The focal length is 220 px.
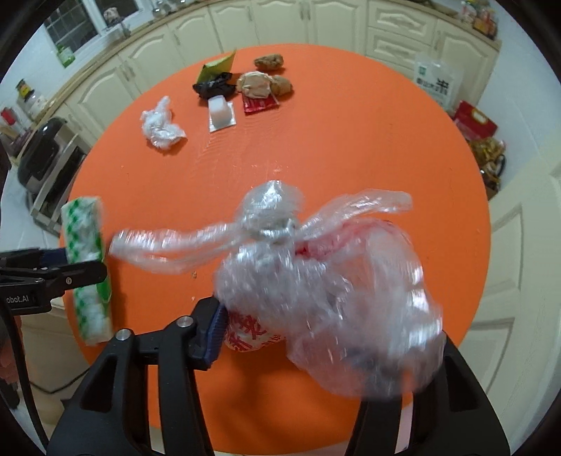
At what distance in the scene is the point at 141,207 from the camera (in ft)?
0.593

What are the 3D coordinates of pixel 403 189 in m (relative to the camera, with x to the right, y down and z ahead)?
(0.100, -0.030, 0.153)

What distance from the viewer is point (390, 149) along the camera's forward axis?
171 millimetres

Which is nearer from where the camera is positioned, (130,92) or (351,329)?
(351,329)

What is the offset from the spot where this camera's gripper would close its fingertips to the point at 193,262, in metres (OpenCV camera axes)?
(-0.063, -0.010, 0.019)

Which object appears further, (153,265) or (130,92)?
(130,92)

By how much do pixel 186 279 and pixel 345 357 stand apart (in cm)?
12.2

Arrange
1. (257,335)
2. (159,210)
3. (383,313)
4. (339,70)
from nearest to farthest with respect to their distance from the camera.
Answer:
(383,313), (257,335), (159,210), (339,70)

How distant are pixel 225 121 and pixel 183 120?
0.069 metres

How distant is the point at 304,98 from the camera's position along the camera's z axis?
0.212m

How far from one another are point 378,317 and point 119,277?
0.654 ft

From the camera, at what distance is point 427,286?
0.121 m

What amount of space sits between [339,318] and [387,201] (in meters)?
0.106

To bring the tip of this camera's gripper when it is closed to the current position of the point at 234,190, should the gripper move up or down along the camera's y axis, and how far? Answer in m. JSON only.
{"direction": "up", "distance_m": 0.066}

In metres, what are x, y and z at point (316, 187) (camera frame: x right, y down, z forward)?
(0.029, -0.030, 0.163)

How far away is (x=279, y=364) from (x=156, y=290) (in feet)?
0.349

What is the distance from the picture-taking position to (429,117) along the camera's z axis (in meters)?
0.185

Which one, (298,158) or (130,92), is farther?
(130,92)

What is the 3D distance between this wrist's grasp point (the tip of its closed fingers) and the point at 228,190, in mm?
90

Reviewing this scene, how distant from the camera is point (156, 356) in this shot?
0.217 feet

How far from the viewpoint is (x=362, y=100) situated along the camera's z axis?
0.665ft

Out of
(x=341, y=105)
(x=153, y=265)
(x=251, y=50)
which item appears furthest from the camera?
(x=251, y=50)

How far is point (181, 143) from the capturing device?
0.684 feet

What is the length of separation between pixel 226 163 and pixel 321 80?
0.170m

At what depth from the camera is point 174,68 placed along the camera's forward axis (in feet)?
3.690

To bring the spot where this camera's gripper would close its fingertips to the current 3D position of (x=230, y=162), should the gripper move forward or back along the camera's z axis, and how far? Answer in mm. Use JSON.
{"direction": "forward", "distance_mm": 56}

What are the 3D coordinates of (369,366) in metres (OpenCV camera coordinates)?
(0.032, 0.049, 0.060)
